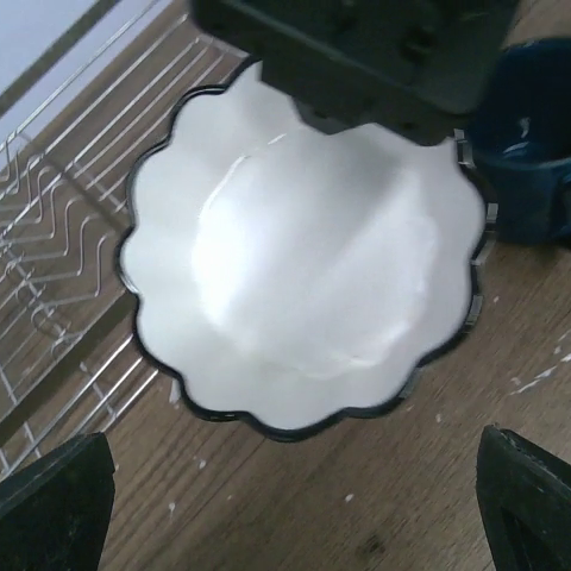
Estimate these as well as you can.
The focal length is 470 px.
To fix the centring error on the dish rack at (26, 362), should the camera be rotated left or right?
left
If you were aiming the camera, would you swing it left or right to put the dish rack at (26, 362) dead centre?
left
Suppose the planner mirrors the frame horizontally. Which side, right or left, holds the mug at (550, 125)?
left
